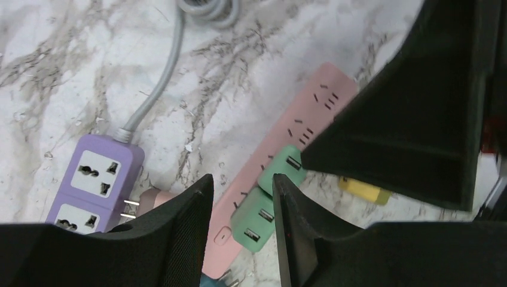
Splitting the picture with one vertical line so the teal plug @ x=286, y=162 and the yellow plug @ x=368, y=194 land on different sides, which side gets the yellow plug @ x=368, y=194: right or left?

right

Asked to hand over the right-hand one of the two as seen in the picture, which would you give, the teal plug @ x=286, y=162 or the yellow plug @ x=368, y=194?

the yellow plug

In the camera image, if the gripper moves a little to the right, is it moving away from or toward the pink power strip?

toward

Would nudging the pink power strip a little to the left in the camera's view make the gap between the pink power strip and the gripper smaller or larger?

smaller

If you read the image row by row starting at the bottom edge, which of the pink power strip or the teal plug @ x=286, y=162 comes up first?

the teal plug

